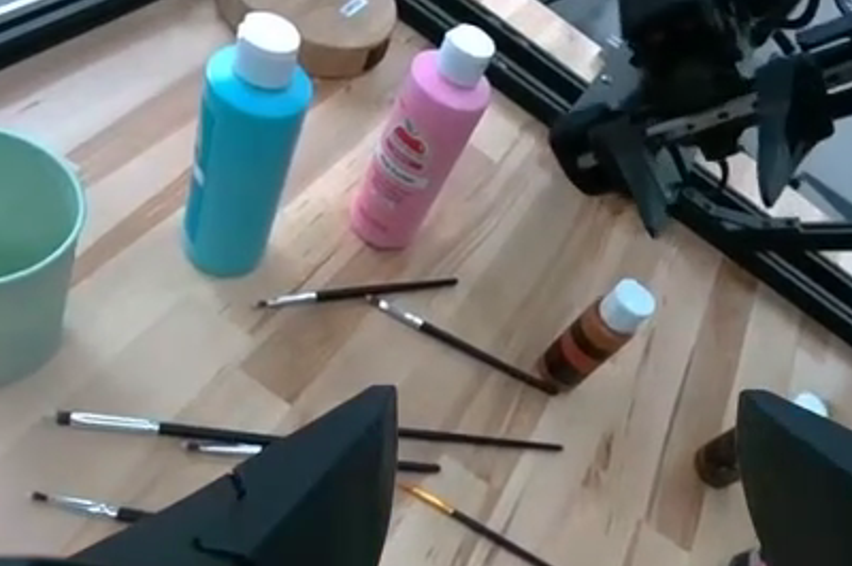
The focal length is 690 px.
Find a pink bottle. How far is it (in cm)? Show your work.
Location: (446, 94)
Edge pixels: (389, 121), (461, 152)
Span in the image = sqrt((461 - 389)^2 + (152 - 121)^2) = 78 px
True span: about 4.6 cm
Distance = focal length * true span / span in the image = 690 * 4.6 / 78 = 40.7 cm
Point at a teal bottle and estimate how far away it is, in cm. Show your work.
Location: (256, 96)
Edge pixels: (198, 138), (292, 152)
Span in the image = sqrt((292 - 198)^2 + (152 - 138)^2) = 95 px
True span: about 4.6 cm
Distance = focal length * true span / span in the image = 690 * 4.6 / 95 = 33.4 cm
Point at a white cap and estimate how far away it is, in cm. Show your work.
Location: (469, 47)
Edge pixels: (451, 82), (478, 29)
Span in the image = sqrt((478 - 451)^2 + (82 - 29)^2) = 59 px
True span: about 3.4 cm
Distance = focal length * true span / span in the image = 690 * 3.4 / 59 = 39.8 cm
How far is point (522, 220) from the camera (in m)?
0.565
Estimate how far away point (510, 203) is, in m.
0.569
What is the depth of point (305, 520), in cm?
7.2
